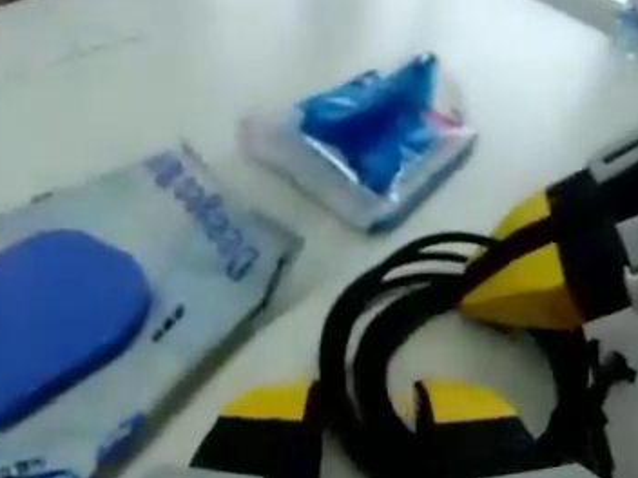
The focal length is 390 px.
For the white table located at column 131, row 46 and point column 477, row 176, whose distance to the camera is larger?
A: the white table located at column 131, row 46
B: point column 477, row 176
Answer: A
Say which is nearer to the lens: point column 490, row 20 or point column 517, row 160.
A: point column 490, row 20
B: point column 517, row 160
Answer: B
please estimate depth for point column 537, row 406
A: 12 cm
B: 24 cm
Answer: A
